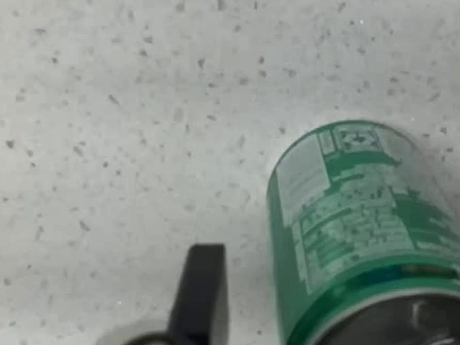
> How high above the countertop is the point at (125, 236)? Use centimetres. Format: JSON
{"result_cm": 0.0}
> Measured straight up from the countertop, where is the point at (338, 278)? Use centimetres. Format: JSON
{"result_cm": 9.1}
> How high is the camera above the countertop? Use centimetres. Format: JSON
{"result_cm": 24.0}
